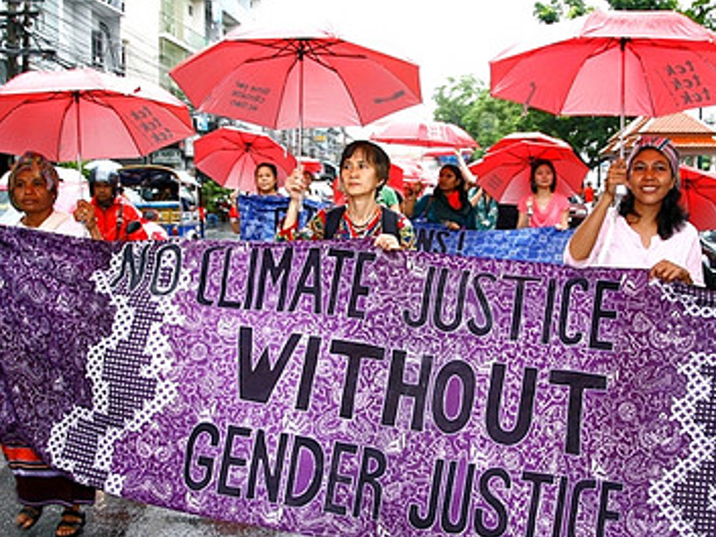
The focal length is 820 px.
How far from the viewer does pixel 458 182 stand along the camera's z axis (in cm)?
757

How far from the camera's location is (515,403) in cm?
316

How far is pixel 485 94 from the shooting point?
6220 centimetres

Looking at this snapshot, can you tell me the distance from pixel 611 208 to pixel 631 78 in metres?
1.94

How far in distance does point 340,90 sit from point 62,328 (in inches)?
103

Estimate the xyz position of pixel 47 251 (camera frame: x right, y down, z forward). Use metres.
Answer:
(-1.42, -0.08, 3.88)

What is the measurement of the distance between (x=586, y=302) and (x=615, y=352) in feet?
0.76

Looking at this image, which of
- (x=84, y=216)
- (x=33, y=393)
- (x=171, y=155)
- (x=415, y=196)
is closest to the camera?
(x=33, y=393)

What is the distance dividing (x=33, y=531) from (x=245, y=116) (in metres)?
2.92

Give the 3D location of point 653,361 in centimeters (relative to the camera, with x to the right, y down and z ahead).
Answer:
(115, 36, 307)

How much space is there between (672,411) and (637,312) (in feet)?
1.32

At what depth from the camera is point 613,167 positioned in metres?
3.51

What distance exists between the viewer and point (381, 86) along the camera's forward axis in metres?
5.49

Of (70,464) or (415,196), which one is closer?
(70,464)

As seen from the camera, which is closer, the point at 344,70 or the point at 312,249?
the point at 312,249

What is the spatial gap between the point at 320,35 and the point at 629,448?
2582 millimetres

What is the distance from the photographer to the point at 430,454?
3.17 m

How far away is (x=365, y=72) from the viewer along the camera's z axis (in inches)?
213

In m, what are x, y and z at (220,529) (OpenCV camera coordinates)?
(-0.69, 1.33, 4.20)

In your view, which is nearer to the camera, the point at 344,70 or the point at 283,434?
the point at 283,434

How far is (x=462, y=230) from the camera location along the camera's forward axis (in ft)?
21.8

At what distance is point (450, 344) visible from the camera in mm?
3270

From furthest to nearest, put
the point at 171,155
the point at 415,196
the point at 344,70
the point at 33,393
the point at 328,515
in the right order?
the point at 171,155, the point at 415,196, the point at 344,70, the point at 33,393, the point at 328,515
